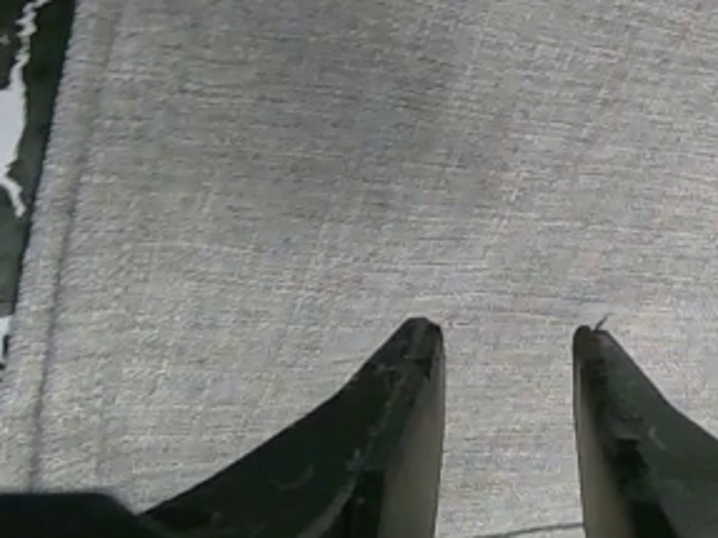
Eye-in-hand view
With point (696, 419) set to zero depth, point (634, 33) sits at -0.070 m.
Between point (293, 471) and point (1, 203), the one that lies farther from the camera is point (1, 203).
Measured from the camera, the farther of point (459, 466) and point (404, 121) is point (459, 466).
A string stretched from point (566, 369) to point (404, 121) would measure 0.074 m.
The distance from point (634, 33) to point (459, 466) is 0.103 m.
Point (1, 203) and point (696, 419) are 0.160 m apart.
